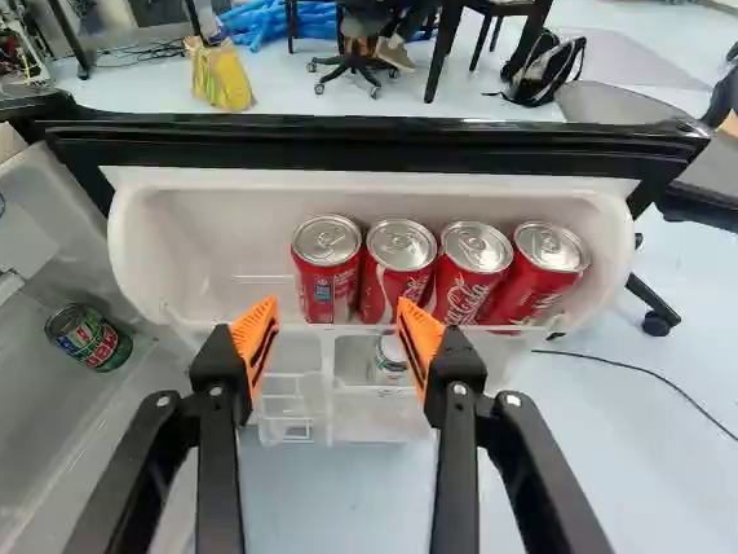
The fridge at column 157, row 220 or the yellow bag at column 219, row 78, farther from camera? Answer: Looks like the yellow bag.
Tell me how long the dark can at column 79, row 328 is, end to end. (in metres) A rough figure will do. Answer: close to 0.12 metres
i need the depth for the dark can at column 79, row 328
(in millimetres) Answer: The camera is 414 millimetres from the dark can at column 79, row 328.
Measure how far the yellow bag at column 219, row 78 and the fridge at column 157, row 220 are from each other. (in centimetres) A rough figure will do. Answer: Around 195 centimetres, point to point.
